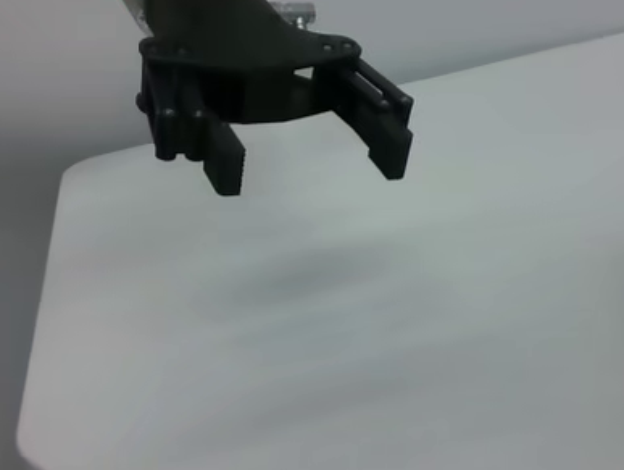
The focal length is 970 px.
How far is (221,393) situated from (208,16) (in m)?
0.187

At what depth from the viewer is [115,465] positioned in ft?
1.511

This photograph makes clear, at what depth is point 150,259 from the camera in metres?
0.646

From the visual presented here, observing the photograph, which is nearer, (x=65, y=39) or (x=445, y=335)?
(x=445, y=335)

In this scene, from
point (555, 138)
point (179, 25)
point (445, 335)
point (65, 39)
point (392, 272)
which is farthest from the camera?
point (65, 39)

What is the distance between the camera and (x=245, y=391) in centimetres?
49.2

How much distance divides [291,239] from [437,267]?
0.363ft

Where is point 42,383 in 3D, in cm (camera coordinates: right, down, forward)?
(-14.3, 7.9, 53.8)

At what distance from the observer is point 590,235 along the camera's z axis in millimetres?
562

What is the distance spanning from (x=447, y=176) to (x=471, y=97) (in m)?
0.157

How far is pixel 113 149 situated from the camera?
85.7cm

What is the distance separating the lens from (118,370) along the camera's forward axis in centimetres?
53.2

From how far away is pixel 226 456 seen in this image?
449 millimetres

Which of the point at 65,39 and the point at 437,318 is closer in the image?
the point at 437,318

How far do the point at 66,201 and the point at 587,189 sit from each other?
0.391 m

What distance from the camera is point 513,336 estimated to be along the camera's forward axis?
0.486 metres

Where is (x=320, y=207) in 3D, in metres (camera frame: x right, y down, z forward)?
(0.005, -0.019, 0.668)

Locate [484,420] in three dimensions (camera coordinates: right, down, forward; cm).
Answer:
(7.7, 8.3, 43.3)

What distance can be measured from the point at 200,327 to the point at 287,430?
120mm

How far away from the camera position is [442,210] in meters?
0.627

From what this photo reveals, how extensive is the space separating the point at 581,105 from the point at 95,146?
40.7 centimetres

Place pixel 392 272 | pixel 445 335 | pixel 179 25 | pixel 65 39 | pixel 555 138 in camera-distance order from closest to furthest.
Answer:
pixel 179 25
pixel 445 335
pixel 392 272
pixel 555 138
pixel 65 39

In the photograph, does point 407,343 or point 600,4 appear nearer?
point 407,343
